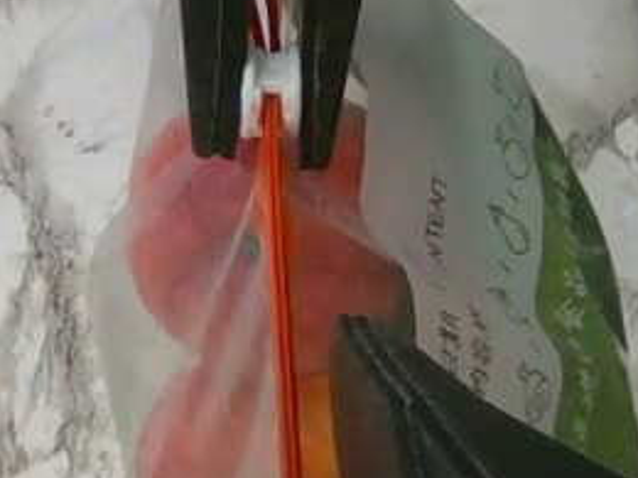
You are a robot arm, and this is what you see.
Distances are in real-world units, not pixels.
[INFO] line length the spot at column 72, row 356 to the spot at column 217, row 444: 27.9 cm
[INFO] 3D distance between the spot at column 8, row 77 and the spot at column 305, row 82: 39.1 cm
[INFO] nearer the camera, the spot at column 499, row 437 or the spot at column 8, row 77: The spot at column 499, row 437
